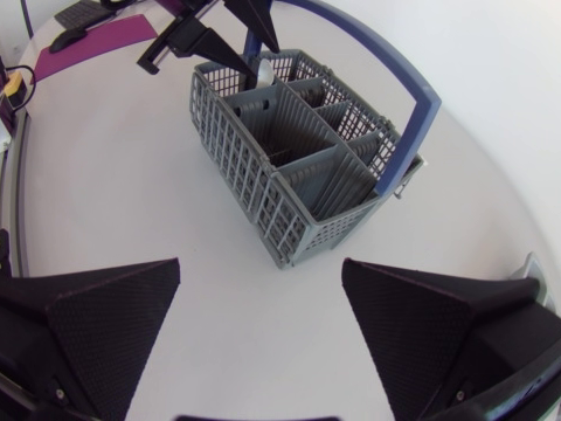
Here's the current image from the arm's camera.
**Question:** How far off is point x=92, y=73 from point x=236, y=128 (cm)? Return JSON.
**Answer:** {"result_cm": 44.7}

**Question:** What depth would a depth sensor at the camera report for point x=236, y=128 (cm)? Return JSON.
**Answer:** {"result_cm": 22.0}

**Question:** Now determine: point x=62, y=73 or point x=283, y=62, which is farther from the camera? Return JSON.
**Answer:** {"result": "point x=62, y=73"}

